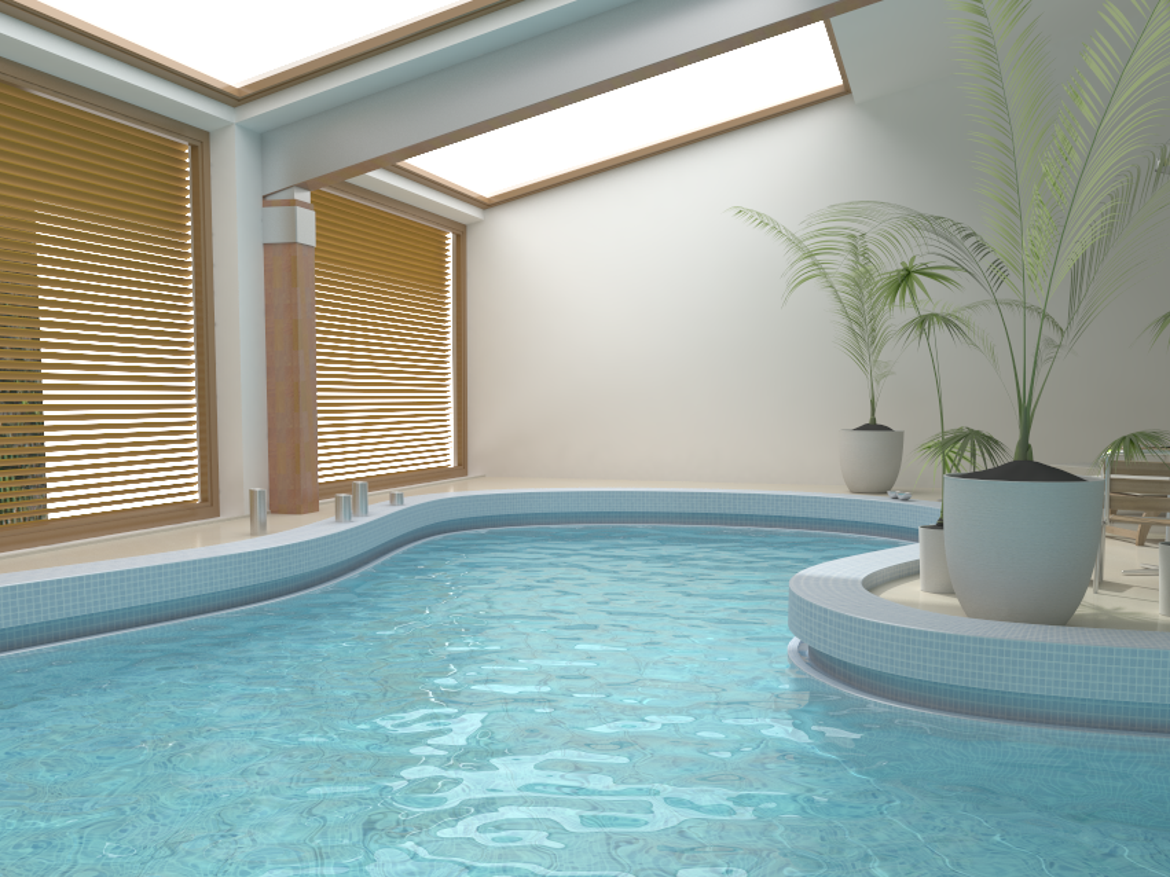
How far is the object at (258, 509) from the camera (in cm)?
856.8
